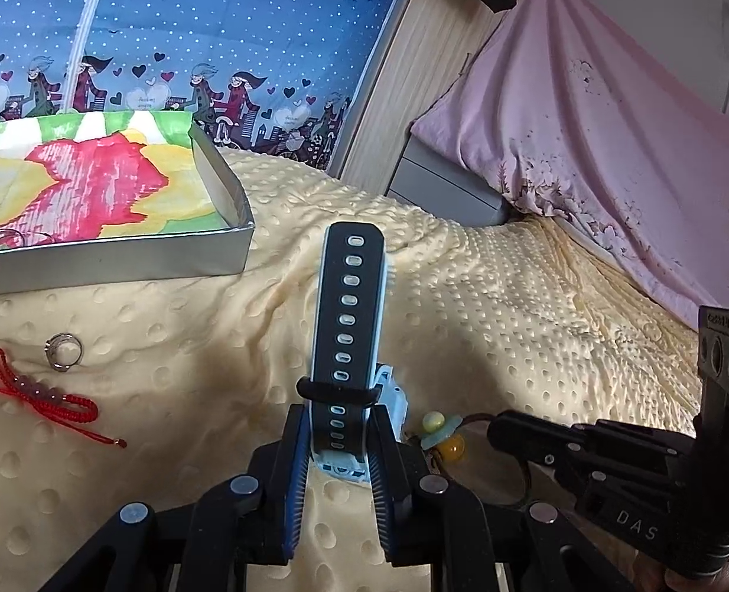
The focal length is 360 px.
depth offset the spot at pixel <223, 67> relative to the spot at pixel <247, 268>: 43.3cm.
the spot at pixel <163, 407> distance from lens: 13.6cm.
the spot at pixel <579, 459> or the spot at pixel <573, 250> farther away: The spot at pixel <573, 250>.
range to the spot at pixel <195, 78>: 63.8cm.
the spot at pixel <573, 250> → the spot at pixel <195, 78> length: 97.9cm.
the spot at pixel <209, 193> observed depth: 28.1cm.
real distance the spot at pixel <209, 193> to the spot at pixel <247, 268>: 10.6cm.
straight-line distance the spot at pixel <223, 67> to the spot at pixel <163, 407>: 80.6cm.
